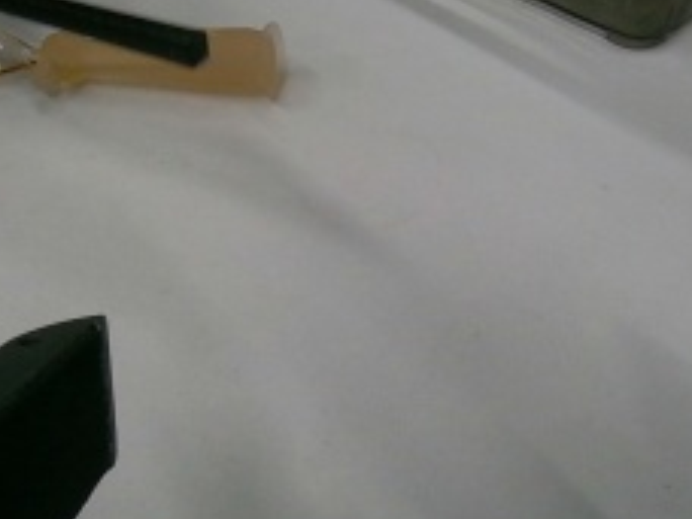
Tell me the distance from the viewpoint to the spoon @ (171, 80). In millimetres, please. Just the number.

205

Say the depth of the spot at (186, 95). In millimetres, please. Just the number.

208

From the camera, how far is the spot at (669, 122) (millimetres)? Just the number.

179

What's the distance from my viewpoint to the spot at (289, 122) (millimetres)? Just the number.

195

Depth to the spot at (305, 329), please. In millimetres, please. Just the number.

148

